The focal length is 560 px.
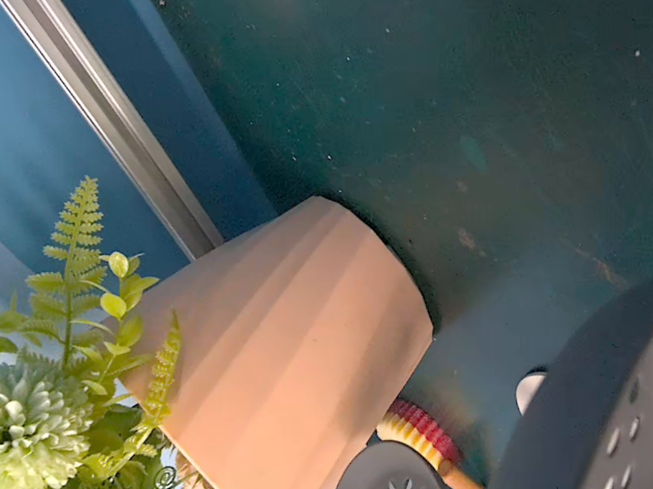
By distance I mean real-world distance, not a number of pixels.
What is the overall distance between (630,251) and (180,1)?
1.141 feet

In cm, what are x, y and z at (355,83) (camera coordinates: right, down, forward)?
(1.9, -8.2, 31.4)

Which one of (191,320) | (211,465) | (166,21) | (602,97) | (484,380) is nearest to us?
(602,97)

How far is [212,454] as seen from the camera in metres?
0.339

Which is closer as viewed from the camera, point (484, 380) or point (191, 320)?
point (191, 320)

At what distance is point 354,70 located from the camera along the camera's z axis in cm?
30.6

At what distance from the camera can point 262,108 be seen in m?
0.435

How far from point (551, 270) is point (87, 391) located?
9.88 inches

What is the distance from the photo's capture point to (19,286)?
49.9 cm

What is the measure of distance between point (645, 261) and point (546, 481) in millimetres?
175

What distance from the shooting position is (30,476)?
29.1 cm

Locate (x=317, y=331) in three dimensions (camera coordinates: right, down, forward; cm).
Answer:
(-0.3, 5.3, 37.7)

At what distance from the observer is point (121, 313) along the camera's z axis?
0.321m

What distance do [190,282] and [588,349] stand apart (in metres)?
0.344

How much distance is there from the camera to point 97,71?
0.443m

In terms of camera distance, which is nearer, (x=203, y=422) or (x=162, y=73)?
(x=203, y=422)

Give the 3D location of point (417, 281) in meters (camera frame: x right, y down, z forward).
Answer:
(0.070, 0.025, 0.407)

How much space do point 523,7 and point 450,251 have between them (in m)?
0.168

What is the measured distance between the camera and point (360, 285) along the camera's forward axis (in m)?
0.399

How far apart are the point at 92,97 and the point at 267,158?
127 millimetres

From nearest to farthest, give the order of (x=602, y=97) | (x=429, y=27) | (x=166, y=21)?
(x=602, y=97) < (x=429, y=27) < (x=166, y=21)

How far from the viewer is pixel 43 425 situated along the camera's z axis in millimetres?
296

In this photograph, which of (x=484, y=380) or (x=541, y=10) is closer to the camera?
(x=541, y=10)
